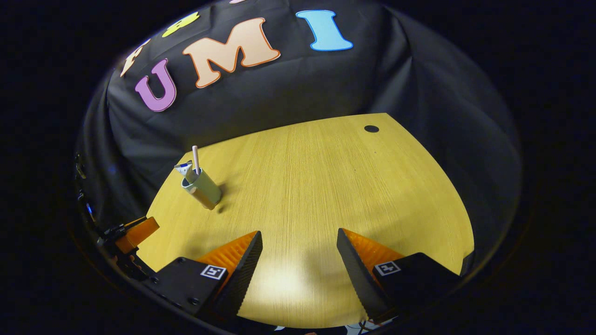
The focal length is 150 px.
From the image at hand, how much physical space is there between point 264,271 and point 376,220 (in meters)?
0.266

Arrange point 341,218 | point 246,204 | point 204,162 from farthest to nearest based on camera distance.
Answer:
point 204,162 > point 246,204 > point 341,218

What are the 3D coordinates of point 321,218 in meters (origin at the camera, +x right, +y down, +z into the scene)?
(0.049, 0.117, 0.309)

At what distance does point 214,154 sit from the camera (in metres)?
0.653

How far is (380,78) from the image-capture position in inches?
18.24

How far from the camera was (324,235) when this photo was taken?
278 millimetres

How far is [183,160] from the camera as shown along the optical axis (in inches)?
27.96

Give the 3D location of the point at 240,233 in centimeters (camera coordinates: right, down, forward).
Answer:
(-14.4, 17.4, 31.9)

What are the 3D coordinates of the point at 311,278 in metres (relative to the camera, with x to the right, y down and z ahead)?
(0.024, 0.231, 0.214)

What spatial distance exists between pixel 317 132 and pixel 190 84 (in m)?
0.653

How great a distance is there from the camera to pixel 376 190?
0.329 meters

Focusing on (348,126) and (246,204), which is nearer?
(246,204)

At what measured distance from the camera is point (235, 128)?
0.648 m

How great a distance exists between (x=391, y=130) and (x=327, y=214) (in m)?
0.460

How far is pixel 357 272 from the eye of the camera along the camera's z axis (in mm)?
80

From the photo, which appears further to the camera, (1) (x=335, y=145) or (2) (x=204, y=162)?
(2) (x=204, y=162)

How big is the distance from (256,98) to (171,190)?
639 mm

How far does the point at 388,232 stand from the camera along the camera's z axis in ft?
0.809

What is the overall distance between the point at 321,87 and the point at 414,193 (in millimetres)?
547

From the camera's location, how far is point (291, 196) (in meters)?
0.375

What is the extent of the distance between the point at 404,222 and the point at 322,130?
47.4cm

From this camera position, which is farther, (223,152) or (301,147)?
(223,152)

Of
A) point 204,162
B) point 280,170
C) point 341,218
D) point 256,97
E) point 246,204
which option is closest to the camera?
point 341,218
